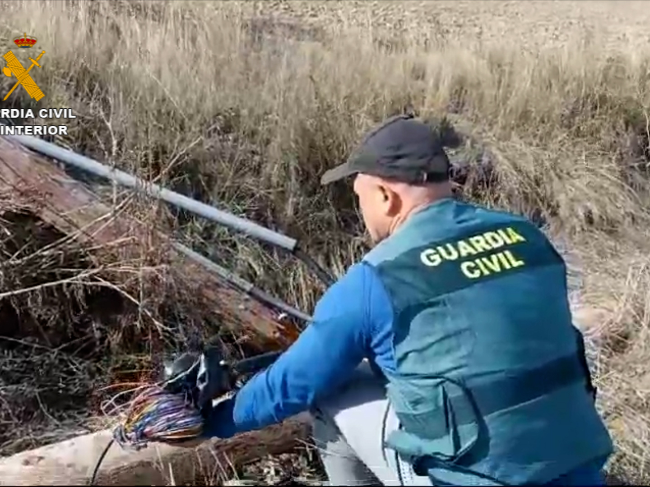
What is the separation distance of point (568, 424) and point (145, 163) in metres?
2.53

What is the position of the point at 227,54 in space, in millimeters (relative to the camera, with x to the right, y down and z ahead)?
(-513, -994, 5019)

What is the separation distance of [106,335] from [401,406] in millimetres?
1961

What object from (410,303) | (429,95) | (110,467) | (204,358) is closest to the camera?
(410,303)

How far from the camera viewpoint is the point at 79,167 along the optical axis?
379 centimetres

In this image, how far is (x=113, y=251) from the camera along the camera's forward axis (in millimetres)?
3666

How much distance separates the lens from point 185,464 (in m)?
2.99

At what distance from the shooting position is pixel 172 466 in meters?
2.94

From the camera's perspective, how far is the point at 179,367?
237cm

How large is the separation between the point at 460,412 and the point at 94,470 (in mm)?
1224

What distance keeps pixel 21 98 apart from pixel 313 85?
4.78ft

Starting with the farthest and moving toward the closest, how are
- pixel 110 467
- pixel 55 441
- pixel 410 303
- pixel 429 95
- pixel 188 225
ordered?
1. pixel 429 95
2. pixel 188 225
3. pixel 55 441
4. pixel 110 467
5. pixel 410 303

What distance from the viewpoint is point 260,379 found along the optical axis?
2154 mm

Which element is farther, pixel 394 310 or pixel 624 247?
pixel 624 247

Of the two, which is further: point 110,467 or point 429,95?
point 429,95

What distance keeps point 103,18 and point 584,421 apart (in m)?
3.29

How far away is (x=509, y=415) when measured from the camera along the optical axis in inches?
76.4

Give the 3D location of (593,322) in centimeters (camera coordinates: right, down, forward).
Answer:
(114, 33, 400)

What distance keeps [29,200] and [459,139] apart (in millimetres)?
1821

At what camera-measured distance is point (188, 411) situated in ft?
7.46

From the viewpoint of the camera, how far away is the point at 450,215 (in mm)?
2043

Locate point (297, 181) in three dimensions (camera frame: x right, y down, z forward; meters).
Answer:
(-0.13, -0.29, 4.44)

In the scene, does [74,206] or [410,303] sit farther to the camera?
[74,206]
